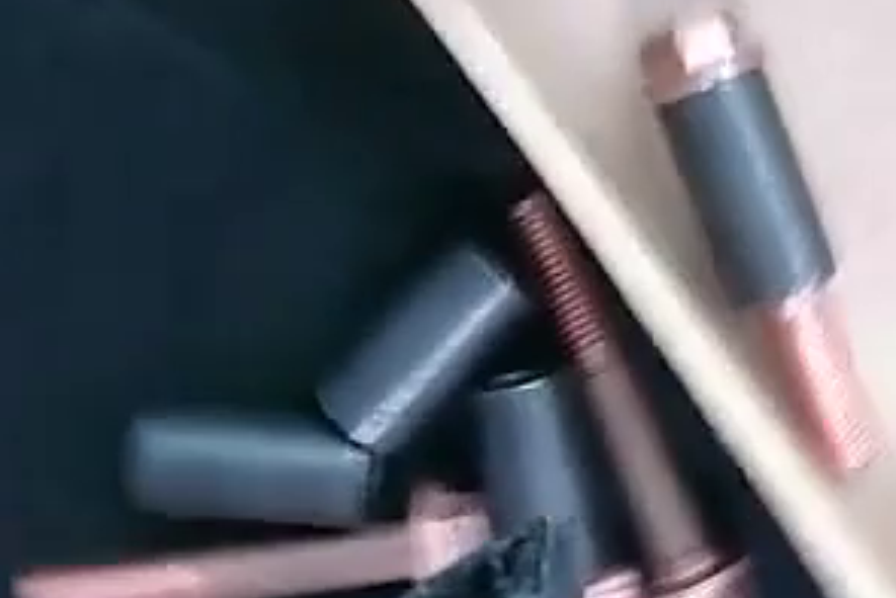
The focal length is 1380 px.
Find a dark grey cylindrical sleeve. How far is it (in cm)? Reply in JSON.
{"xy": [730, 141], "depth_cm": 21.5}
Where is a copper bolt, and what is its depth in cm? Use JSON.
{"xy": [697, 584], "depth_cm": 23.5}
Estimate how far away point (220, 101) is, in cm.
22.7
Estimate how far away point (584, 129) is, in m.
0.227
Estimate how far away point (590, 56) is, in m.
0.225
